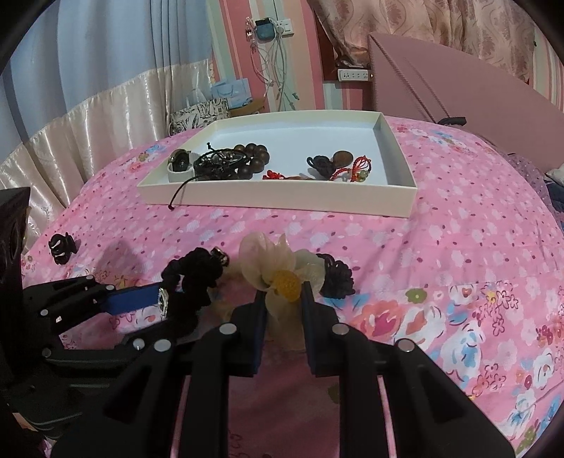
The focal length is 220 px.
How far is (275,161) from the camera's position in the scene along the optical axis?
0.283 metres

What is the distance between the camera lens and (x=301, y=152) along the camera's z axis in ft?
0.964

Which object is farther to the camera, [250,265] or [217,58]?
[217,58]

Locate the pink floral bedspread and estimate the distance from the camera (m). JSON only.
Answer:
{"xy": [458, 247], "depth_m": 0.140}

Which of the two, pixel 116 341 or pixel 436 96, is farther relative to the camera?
pixel 436 96

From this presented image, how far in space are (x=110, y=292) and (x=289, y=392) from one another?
0.140 m

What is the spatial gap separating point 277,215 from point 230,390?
0.504 feet

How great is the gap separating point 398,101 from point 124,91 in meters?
1.064

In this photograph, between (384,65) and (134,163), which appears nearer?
(134,163)

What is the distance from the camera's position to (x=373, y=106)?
2.590ft

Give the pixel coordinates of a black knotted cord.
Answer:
(337, 275)

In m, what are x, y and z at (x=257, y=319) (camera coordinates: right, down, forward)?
(-0.010, 0.037, 0.086)

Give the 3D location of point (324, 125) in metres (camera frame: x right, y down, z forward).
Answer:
(0.075, -0.192, 0.354)

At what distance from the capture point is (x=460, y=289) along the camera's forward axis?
115 mm

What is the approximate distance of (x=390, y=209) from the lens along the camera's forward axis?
17.5 centimetres

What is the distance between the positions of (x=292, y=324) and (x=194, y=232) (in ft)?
0.472

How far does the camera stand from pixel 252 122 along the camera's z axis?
1.258 feet

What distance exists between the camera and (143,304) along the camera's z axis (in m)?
0.137

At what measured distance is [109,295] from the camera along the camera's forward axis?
0.115 m
